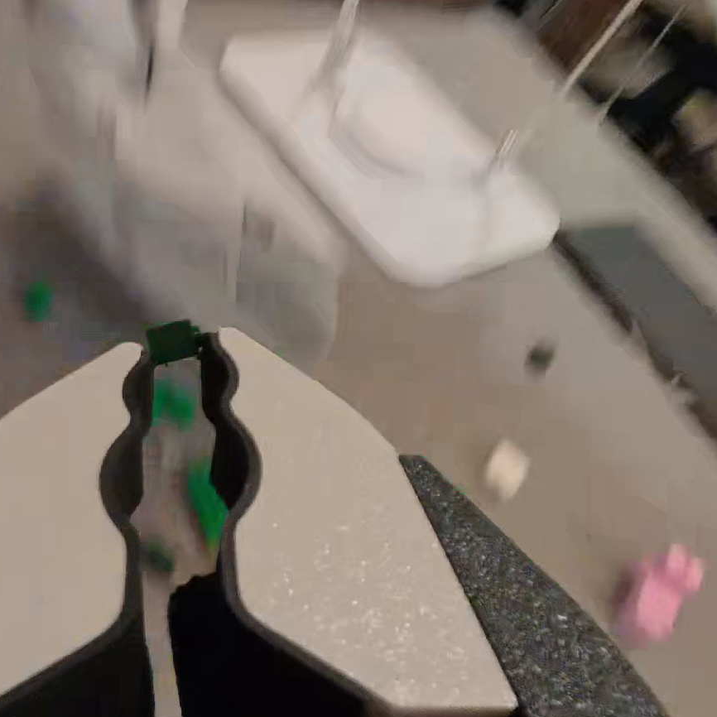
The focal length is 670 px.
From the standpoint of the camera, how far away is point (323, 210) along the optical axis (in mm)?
420

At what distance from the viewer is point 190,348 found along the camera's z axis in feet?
0.451

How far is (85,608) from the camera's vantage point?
6.6 cm

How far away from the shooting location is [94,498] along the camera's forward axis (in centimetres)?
8.0
